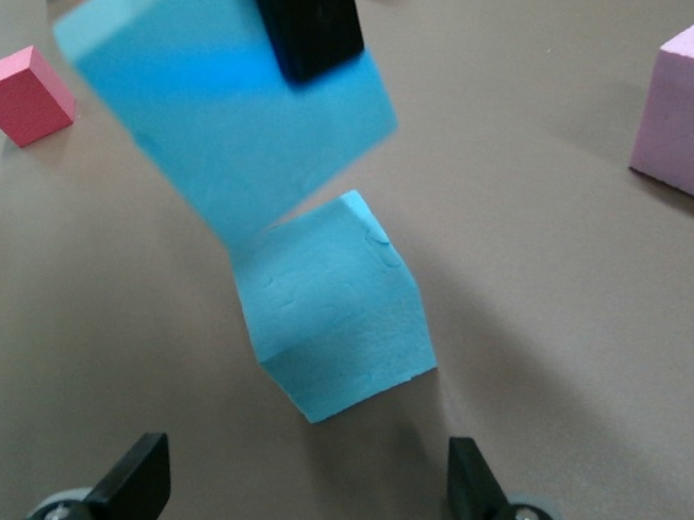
<question>the depth at the spot at x=97, y=88, in m?</question>
<answer>about 0.127 metres</answer>
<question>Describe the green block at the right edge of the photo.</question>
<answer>The block at the right edge is purple, not green.</answer>
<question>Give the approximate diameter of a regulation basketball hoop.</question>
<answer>About 18 inches (46 cm)</answer>
<question>Now determine: the spot seen at x=219, y=114 or the resting block seen at x=335, y=310, which is farther from the camera?</question>
<answer>the resting block</answer>
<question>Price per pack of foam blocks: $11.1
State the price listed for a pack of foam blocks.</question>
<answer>A pack of foam blocks is listed at $11.1.</answer>
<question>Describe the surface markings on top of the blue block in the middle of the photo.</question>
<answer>Its top has small creases and curved dents near one edge.</answer>
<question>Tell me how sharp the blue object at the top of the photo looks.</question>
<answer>Blurry and out of focus</answer>
